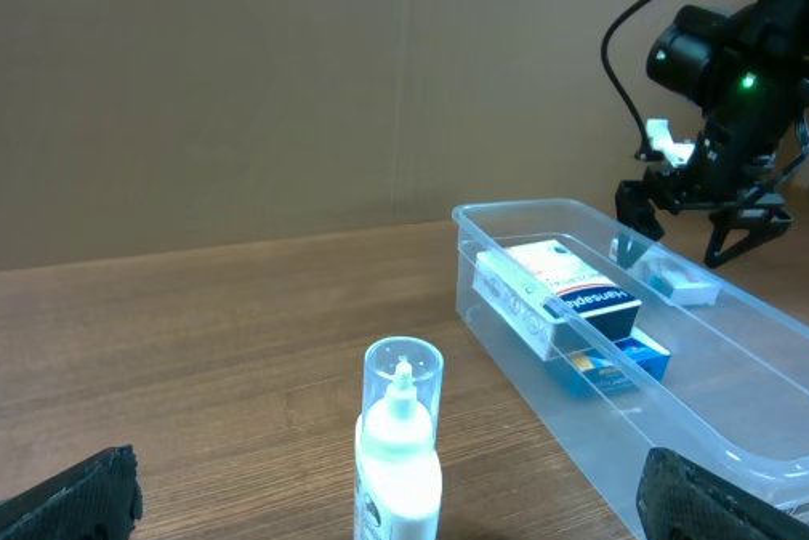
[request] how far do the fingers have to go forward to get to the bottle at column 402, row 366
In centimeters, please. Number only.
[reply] 8.7
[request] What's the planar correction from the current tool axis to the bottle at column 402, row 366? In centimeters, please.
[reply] right 0.4, down 3.6
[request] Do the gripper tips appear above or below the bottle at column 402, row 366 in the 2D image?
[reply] below
